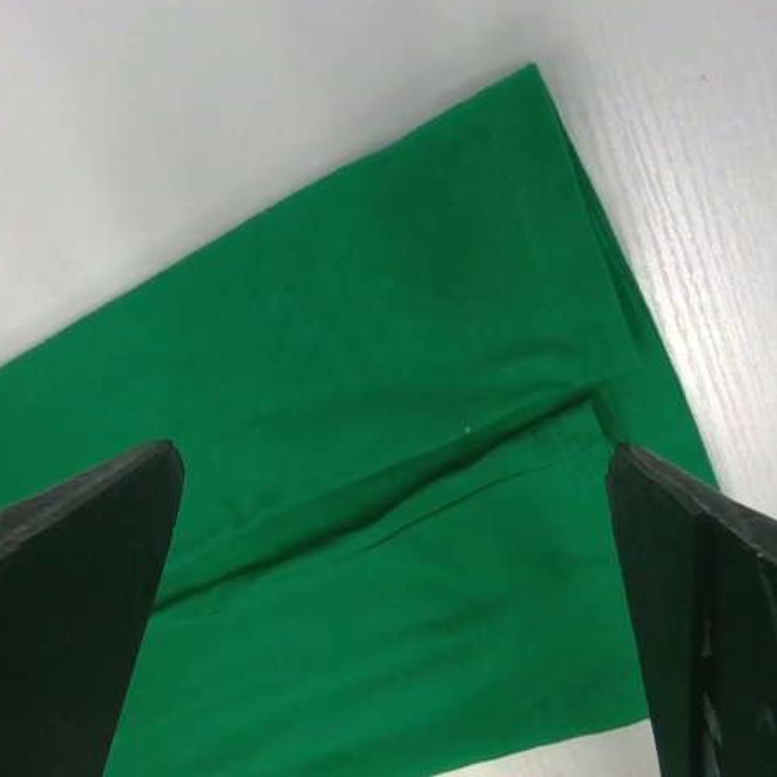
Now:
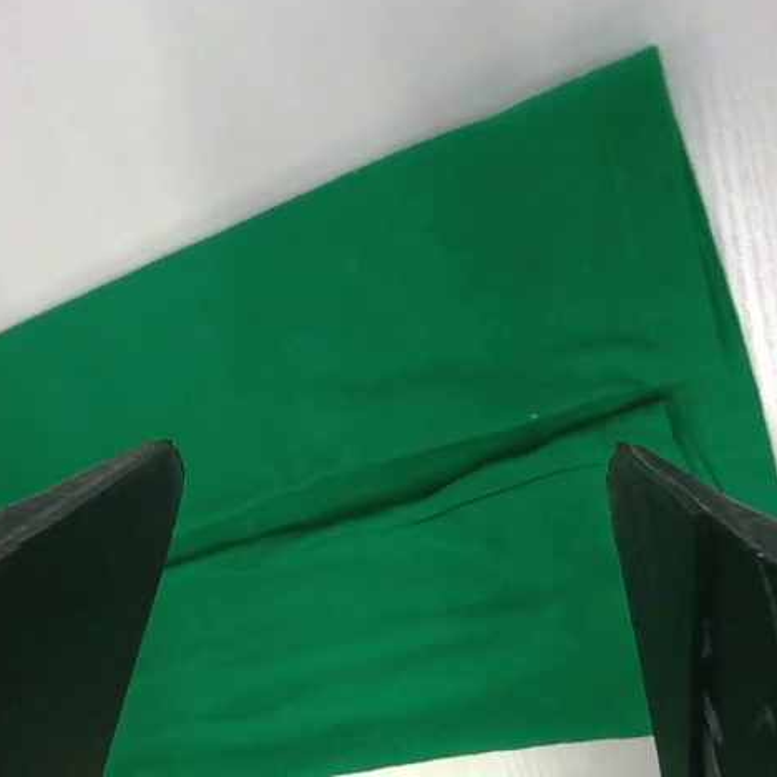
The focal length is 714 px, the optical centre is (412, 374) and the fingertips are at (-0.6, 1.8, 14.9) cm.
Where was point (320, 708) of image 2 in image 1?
[298, 745]
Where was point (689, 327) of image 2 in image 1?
[603, 326]
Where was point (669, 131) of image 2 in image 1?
[559, 142]
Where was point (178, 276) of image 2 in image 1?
[102, 332]
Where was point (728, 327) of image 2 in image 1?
[640, 322]
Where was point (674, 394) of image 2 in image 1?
[600, 392]
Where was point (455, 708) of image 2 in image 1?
[429, 726]
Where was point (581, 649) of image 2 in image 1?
[545, 651]
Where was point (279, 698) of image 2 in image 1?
[258, 740]
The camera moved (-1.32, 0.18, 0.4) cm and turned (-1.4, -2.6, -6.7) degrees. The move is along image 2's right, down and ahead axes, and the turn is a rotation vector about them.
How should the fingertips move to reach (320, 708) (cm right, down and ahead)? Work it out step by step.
Match in image 1: (298, 745)
Lens distortion: small
Without the rotation = (298, 745) rotated by (1.4, 2.6, 6.7) degrees = (292, 707)
Parallax in x = 292 - 320 = -28 px
Pixels from centre = 292 - 412 = -120 px
Depth = (focal length * move right - pixels from centre * move ahead) / parallax = (714 * (-1.32) - (-120) * 0.4) / (-28) = (-942.48 - (-48)) / (-28) = -894.48 / (-28) = 31.9 cm
Right of the camera = (x - centre x) * depth / focal length = (320 - 412) * 31.9 / 714 = -4.1 cm
Down from the camera = (y - centre y) * depth / focal length = (708 - 374) * 31.9 / 714 = 14.9 cm
Offset = (right, down, depth) - fingertips = (-4.1, 14.9, 31.9) - (-0.6, 1.8, 14.9) = (-3.5, 13.1, 17.0) cm
Between the fingers? no
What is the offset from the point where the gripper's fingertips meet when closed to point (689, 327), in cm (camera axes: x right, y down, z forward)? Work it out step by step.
Match in image 1: (603, 326)
Lens distortion: small
Without the rotation = (603, 326) rotated by (1.4, 2.6, 6.7) degrees = (644, 333)
Parallax in x = 644 - 689 = -45 px
Pixels from centre = 644 - 412 = 232 px
Depth = (focal length * move right - pixels from centre * move ahead) / parallax = (714 * (-1.32) - 232 * 0.4) / (-45) = (-942.48 - 92.8) / (-45) = -1035.28 / (-45) = 23.0 cm
Right of the camera = (x - centre x) * depth / focal length = (689 - 412) * 23.0 / 714 = 8.9 cm
Down from the camera = (y - centre y) * depth / focal length = (327 - 374) * 23.0 / 714 = -1.5 cm
Offset = (right, down, depth) - fingertips = (8.9, -1.5, 23.0) - (-0.6, 1.8, 14.9) = (9.5, -3.3, 8.1) cm
Between the fingers? no
